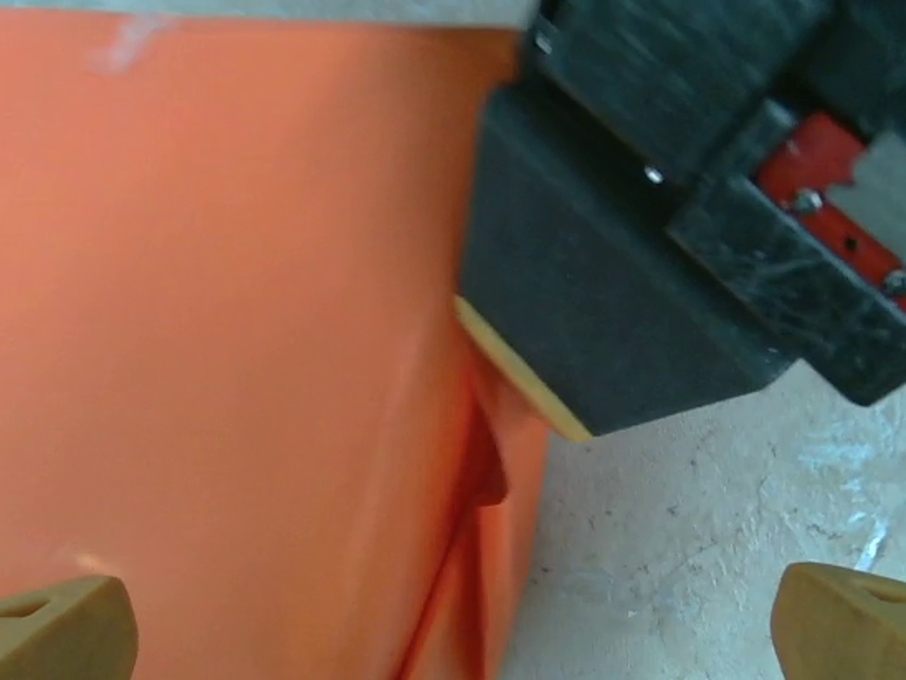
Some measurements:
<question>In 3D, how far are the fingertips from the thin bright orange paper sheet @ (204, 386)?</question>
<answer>about 6.7 centimeters</answer>
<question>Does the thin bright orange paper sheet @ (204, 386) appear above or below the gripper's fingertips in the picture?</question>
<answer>above</answer>
